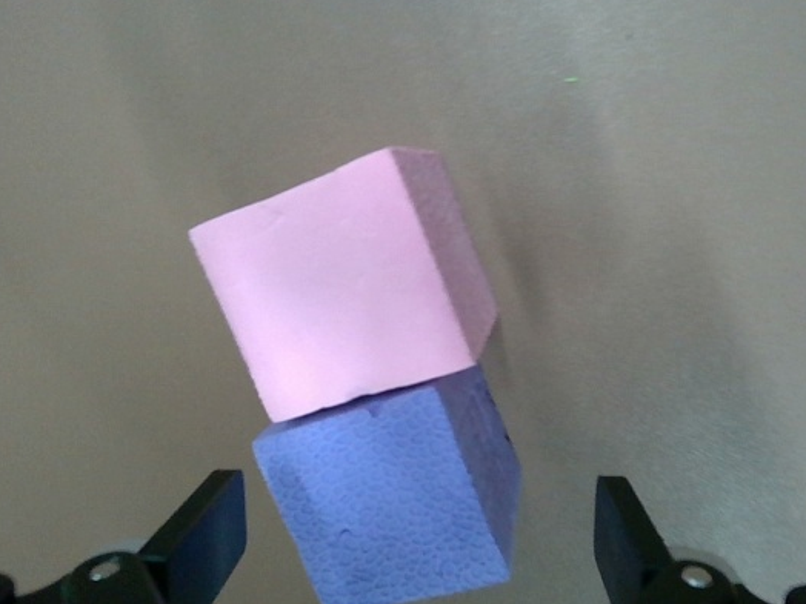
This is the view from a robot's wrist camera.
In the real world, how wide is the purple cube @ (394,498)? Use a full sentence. A grasp on the purple cube @ (394,498) requires a jaw opening of about 8.2 cm.
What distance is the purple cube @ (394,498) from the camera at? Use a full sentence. The camera sees the purple cube @ (394,498) at a depth of 16.6 cm.
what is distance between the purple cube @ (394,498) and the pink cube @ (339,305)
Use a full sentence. Going straight from the purple cube @ (394,498) to the pink cube @ (339,305) covers 5.7 cm.
